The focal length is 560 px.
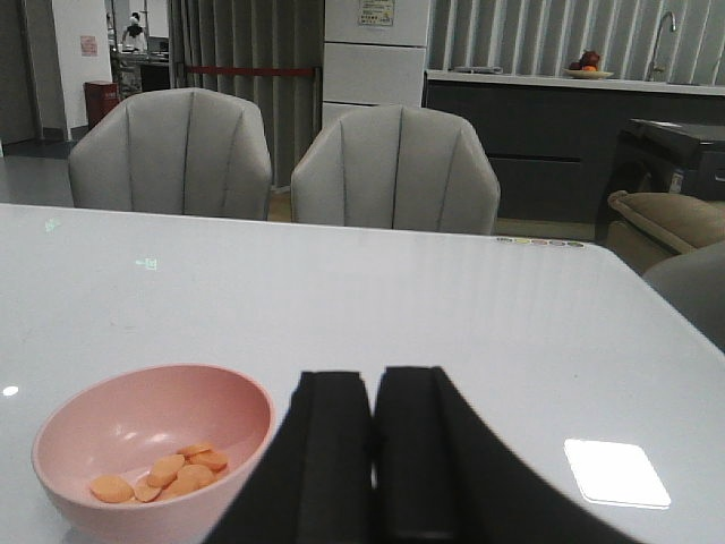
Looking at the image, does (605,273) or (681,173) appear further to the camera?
(681,173)

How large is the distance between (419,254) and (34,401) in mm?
524

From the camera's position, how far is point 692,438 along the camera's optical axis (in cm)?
44.5

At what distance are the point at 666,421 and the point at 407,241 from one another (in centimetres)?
47.6

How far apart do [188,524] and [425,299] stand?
16.61 inches

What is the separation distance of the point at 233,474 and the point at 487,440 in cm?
24.6

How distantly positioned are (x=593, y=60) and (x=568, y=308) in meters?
2.925

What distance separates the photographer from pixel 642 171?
1.875 meters

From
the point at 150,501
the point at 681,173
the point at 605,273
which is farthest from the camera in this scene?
the point at 681,173

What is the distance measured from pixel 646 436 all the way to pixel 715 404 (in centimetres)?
10.0

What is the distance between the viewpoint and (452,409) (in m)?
0.104

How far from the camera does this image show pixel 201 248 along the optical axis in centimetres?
79.4

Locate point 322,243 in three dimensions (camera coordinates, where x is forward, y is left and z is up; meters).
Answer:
(0.847, 0.056, 0.024)

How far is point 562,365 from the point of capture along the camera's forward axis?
54.3 cm

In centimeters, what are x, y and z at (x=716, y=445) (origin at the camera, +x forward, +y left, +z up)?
(43.8, -27.8, -14.6)

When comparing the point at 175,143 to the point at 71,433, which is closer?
the point at 71,433

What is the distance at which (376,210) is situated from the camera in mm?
1351

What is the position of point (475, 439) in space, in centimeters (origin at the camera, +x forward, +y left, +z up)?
(9.3, -1.9, -3.0)

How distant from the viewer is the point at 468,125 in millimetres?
1319

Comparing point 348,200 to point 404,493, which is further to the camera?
point 348,200

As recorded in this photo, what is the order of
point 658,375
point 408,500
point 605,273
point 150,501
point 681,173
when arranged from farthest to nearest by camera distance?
point 681,173 → point 605,273 → point 658,375 → point 150,501 → point 408,500

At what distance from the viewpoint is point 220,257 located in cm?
76.4

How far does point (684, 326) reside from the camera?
0.634m
